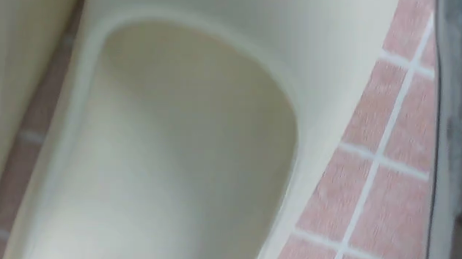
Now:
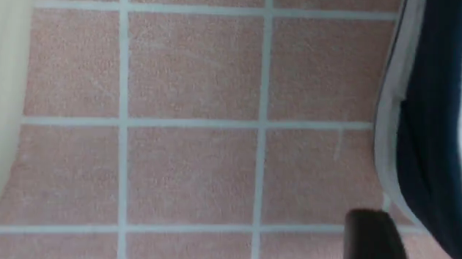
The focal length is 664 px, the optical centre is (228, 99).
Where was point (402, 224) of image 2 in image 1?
out of view
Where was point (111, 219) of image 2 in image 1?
out of view
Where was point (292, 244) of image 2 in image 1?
out of view
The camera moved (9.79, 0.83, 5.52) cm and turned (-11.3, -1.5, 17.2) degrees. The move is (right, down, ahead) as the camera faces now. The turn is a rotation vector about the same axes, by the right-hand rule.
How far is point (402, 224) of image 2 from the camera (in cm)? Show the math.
Match in image 1: out of view, so can't triangulate
Depth ≈ 26.3 cm
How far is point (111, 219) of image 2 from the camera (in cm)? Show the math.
Match in image 1: out of view, so can't triangulate
Depth ≈ 25.1 cm
